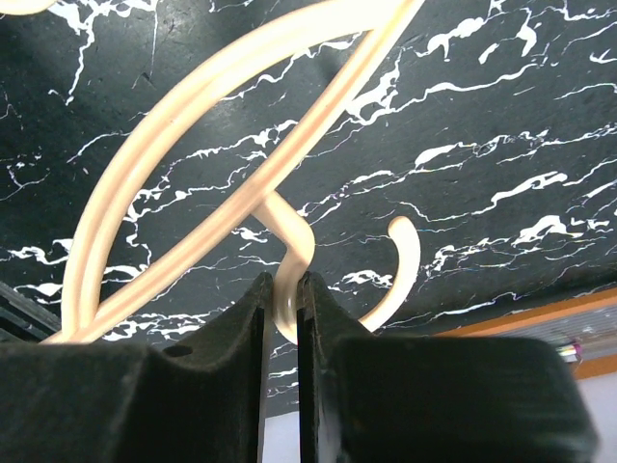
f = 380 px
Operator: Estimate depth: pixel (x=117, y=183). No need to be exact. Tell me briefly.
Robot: 11 centimetres or so.
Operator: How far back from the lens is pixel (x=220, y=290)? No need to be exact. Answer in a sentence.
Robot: I'd say 33 centimetres.
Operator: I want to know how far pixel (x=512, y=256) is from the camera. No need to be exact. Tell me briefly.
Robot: Roughly 32 centimetres.
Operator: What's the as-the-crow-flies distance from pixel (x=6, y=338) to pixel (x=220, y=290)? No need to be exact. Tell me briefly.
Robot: Somewhere around 21 centimetres.
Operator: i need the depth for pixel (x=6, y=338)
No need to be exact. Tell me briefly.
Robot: Around 34 centimetres.
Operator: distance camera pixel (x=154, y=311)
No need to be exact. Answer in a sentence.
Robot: The depth is 34 centimetres.
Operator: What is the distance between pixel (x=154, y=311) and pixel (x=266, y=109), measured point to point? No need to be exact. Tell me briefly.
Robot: Straight line: 22 centimetres.
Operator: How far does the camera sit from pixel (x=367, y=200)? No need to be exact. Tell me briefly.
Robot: Roughly 27 centimetres from the viewpoint.
